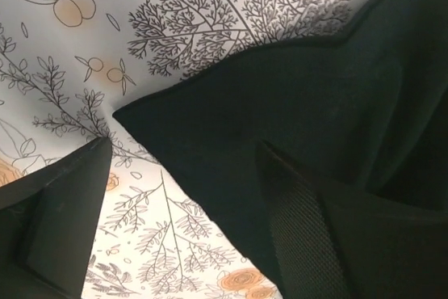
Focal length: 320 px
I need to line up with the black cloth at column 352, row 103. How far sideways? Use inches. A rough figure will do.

3 right

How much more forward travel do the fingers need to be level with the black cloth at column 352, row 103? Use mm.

13

